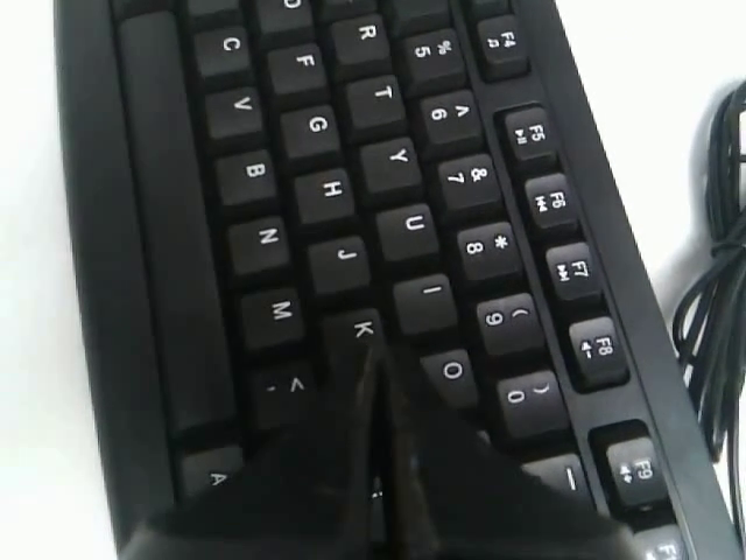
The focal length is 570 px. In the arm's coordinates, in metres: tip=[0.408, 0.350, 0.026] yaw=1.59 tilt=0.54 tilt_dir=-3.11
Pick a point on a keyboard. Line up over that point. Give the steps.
Keyboard: at (307, 180)
Going straight down, the gripper lands at: (377, 410)
Gap right in the image ≈ -0.019 m
Gap up in the image ≈ 0.058 m
Image right, in the arm's axes = (cos(yaw), sin(yaw)) = (cos(1.59), sin(1.59)) = (-0.019, 1.000)
Image up, in the arm's axes = (-sin(yaw), cos(yaw)) = (-1.000, -0.019)
Move = gap right · image right + gap up · image up = -0.019 · (-0.019, 1.000) + 0.058 · (-1.000, -0.019) = (-0.058, -0.020) m
Goal = tip + move = (0.408, 0.350) + (-0.058, -0.020) = (0.350, 0.330) m
Distance to move = √((-0.058)² + (-0.020)²) = 0.061 m
Lined up already (within 0.02 m)? 0.061 ≥ 0.02, so no
